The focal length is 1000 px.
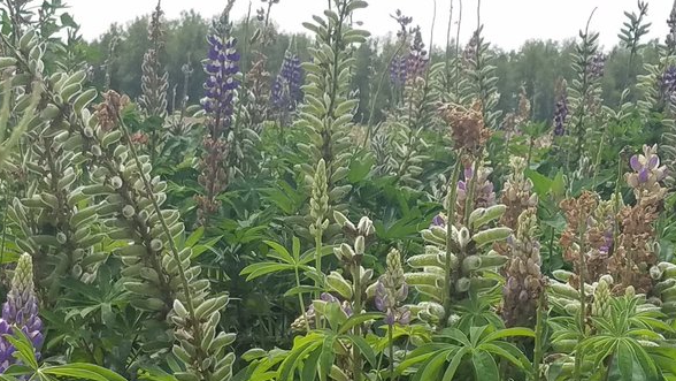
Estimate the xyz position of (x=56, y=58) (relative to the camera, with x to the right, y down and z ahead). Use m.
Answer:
(-1.42, -0.67, 5.09)

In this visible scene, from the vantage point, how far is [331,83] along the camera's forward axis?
12.1 ft

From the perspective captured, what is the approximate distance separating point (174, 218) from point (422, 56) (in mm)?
5589

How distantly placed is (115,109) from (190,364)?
49.8 inches

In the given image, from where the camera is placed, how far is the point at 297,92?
35.4ft

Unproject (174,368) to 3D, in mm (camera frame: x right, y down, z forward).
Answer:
(-415, 452, 2522)

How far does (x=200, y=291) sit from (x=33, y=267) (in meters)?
0.73

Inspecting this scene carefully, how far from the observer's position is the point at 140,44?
30.7 meters

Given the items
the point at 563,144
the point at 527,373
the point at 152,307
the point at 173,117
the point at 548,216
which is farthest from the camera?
the point at 173,117

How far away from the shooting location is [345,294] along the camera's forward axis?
2.09m

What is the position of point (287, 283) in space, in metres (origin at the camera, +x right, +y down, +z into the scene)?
(-0.18, 0.34, 3.59)

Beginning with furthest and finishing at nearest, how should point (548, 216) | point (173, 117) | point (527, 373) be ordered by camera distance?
point (173, 117)
point (548, 216)
point (527, 373)

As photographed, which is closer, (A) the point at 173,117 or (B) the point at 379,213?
(B) the point at 379,213

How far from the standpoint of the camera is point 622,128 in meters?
6.50

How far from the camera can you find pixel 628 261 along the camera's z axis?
6.91 ft

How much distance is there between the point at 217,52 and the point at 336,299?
10.5 feet

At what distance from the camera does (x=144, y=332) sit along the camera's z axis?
281cm

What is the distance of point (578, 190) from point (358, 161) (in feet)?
2.97

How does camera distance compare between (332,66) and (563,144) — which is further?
(563,144)

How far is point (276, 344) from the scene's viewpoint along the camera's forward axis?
11.4ft

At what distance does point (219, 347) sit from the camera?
8.00 ft

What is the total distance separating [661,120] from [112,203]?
175 inches

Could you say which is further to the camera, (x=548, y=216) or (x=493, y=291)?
(x=548, y=216)
